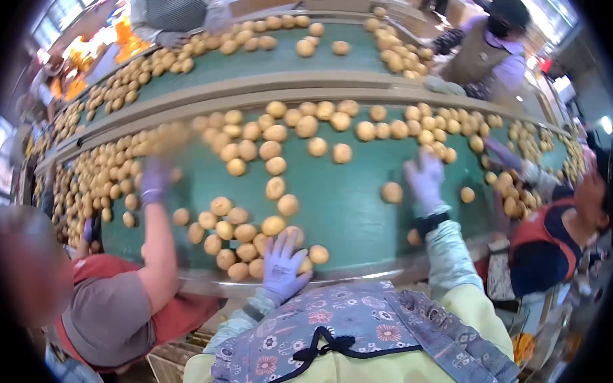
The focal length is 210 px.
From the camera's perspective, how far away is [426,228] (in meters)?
0.45

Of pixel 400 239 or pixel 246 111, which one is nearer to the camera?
pixel 400 239

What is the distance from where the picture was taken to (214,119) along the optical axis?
59.9 centimetres

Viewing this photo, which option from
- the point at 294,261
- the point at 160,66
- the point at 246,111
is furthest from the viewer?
the point at 160,66

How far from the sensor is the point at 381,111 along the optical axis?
1.962 ft

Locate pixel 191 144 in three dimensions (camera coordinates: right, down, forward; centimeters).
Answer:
(-37.3, -14.9, 59.2)

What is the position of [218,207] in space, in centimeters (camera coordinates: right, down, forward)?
(-24.3, 4.5, 53.8)

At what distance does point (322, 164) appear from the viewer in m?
0.60

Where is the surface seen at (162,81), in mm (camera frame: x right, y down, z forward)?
(-667, -497, 689)

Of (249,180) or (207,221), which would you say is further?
(249,180)

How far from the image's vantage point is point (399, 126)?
58.5cm

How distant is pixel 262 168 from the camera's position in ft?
2.00

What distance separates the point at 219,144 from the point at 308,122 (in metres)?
0.28

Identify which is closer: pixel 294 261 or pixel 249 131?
pixel 294 261

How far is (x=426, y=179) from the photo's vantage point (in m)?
0.46

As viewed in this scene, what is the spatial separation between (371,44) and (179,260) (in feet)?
3.56

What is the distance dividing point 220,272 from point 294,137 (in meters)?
0.47

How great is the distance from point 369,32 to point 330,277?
971mm

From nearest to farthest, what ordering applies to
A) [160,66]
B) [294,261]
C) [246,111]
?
[294,261], [246,111], [160,66]

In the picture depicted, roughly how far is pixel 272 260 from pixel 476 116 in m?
0.96

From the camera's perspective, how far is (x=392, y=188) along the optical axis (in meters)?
0.53

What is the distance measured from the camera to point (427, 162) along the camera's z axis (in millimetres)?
477

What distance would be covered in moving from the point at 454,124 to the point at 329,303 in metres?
0.74
